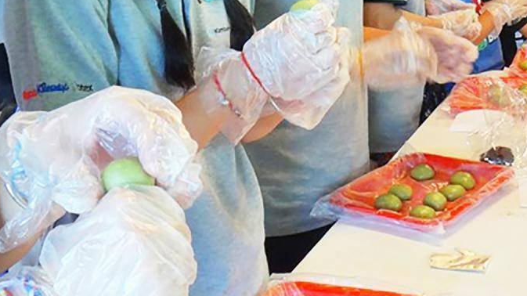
1. What's the depth of the grey polo shirt at x=119, y=45 in this frame? Tell me briefly.
1049 mm.
2. Camera distance of the clear plastic glove at x=81, y=156? Tell me briefly.
About 769 mm from the camera.
3. Can you estimate how far the grey polo shirt at x=119, y=45 is from the woman with long braid at x=178, y=23? Tell me briefly.
I'd say 93 mm.
